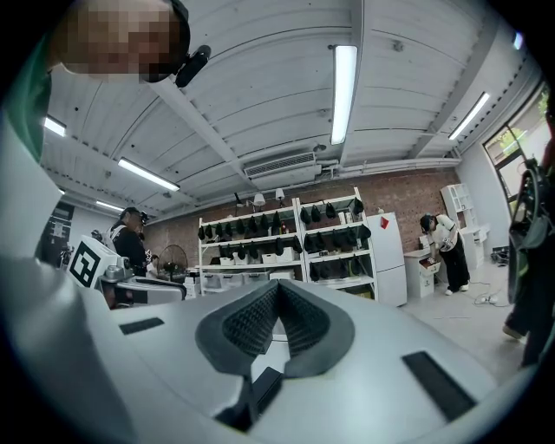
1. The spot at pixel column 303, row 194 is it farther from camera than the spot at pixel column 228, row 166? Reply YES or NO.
YES
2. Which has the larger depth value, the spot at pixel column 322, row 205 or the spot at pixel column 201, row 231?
spot at pixel column 201, row 231
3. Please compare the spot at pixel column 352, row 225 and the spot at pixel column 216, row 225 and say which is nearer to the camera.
spot at pixel column 352, row 225
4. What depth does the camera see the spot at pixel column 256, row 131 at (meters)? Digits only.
1.80
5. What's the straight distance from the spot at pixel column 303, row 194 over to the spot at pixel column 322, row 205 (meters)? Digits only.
0.94
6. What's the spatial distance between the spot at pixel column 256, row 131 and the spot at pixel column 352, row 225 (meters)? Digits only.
2.06
